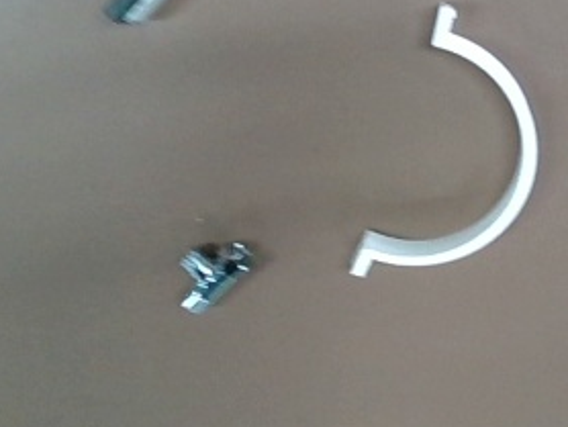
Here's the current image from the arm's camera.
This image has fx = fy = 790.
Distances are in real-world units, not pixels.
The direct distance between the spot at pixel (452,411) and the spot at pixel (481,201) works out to 17.2 centimeters.
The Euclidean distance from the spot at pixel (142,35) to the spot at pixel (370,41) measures 15.3 centimeters.
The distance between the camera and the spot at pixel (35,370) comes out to 65.4 centimeters.
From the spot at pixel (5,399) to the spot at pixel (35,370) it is 3.9 centimeters.
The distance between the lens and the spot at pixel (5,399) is 66.9 centimeters.
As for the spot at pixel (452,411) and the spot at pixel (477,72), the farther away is the spot at pixel (452,411).
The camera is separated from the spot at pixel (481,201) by 53.7 centimeters.
